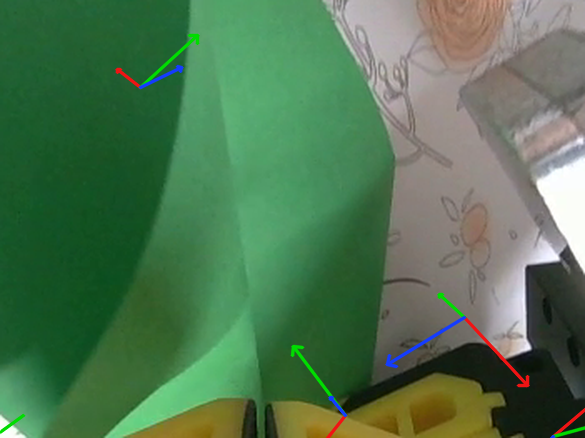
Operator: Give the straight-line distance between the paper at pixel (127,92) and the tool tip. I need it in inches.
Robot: Roughly 2.3 in
